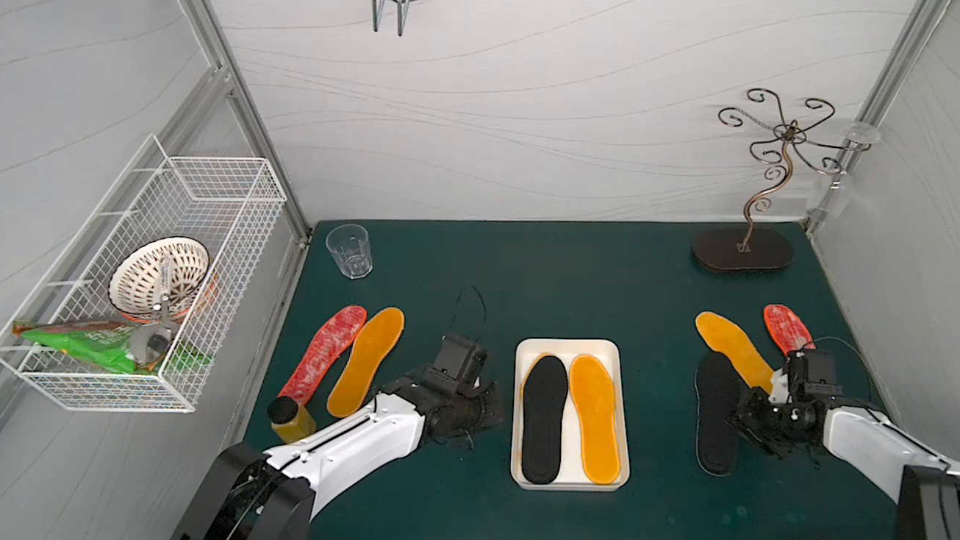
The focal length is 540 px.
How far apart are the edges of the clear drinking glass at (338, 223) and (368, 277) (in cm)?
12.5
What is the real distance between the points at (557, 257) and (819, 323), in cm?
54.8
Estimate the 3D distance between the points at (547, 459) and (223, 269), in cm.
55.3
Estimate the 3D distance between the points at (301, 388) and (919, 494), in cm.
91.2
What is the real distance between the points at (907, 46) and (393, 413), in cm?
102.6
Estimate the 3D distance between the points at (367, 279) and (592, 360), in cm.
50.7
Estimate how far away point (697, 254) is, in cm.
118.1
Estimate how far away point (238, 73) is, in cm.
96.9
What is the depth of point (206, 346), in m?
0.634
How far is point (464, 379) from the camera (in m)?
0.719
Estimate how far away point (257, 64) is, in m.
0.969
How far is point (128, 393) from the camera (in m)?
0.578
